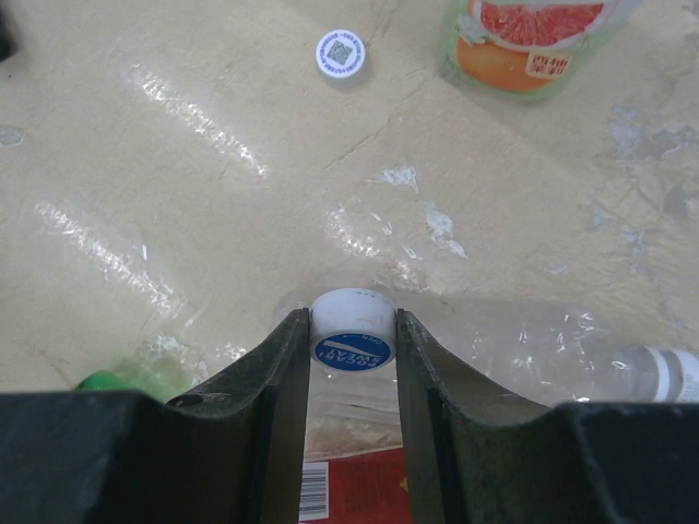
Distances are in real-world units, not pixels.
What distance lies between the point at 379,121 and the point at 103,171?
0.563ft

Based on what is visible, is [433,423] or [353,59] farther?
[353,59]

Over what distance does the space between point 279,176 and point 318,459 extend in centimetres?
16.9

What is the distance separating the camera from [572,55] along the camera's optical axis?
0.191 meters

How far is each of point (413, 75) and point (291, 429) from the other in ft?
0.734

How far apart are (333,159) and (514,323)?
0.139 metres

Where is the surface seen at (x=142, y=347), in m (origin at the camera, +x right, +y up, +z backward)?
(-0.131, -0.048, -0.259)

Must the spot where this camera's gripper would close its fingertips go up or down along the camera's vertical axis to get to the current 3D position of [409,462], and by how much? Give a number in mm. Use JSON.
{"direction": "down", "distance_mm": 34}

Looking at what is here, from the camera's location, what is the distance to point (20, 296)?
0.261m

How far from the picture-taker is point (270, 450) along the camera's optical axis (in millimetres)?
77

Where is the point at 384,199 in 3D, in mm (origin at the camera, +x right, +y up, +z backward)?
(16, 41, -256)

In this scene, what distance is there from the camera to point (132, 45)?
0.262m

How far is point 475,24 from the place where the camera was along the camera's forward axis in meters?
0.192

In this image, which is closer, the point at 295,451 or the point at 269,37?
the point at 295,451

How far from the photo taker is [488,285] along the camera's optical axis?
0.253 m

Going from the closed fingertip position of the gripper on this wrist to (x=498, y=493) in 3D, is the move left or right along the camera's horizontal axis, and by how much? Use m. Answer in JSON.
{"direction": "right", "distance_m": 0.019}

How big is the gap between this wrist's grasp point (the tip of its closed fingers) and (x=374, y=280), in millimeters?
107

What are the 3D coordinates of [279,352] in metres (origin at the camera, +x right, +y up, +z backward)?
(-0.019, -0.020, -0.103)

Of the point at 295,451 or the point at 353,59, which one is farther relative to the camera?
the point at 353,59

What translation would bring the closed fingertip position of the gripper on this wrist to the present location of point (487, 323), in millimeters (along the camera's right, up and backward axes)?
(72, -12, -85)

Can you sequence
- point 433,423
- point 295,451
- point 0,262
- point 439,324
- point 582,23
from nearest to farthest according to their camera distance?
1. point 433,423
2. point 295,451
3. point 582,23
4. point 439,324
5. point 0,262

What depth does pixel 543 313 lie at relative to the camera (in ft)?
0.746

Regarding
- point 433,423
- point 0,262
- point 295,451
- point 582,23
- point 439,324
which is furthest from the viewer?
point 0,262

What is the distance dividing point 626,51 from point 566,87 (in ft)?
0.137

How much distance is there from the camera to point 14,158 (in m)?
0.263

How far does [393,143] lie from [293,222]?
0.250 ft

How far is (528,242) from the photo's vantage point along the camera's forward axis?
25.3 centimetres
